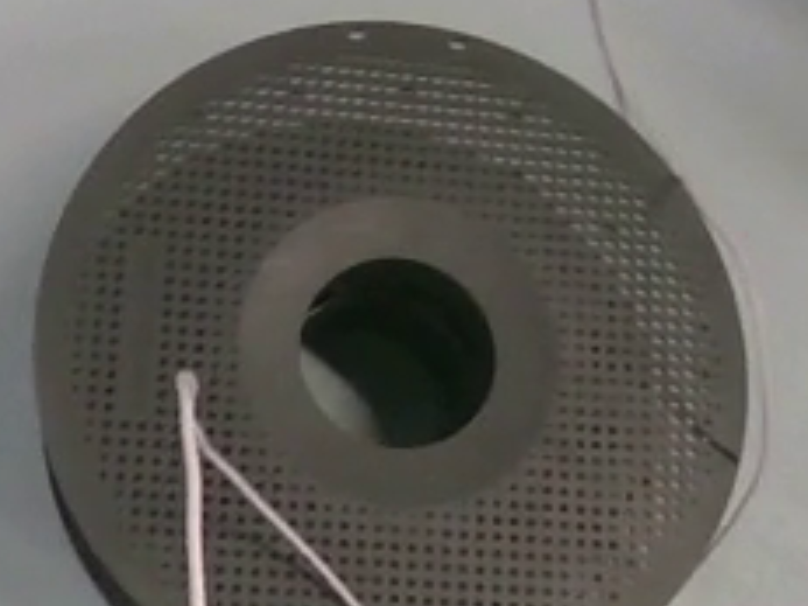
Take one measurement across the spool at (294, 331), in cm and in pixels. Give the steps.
Actual span ≈ 19.8 cm
Endpoints: (43, 272), (741, 437)
Apparent span = √((741 − 43)² + (437 − 272)²) = 717 px
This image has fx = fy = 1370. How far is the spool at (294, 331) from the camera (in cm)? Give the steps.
Distance = focal length × actual span ÷ apparent span = 1370 × 19.8 ÷ 717 = 37.8 cm
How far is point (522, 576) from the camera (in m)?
0.366
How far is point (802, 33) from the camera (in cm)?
48.8
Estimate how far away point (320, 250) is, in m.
0.382
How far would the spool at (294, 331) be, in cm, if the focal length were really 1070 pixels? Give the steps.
Distance = focal length × actual span ÷ apparent span = 1070 × 19.8 ÷ 717 = 29.5 cm
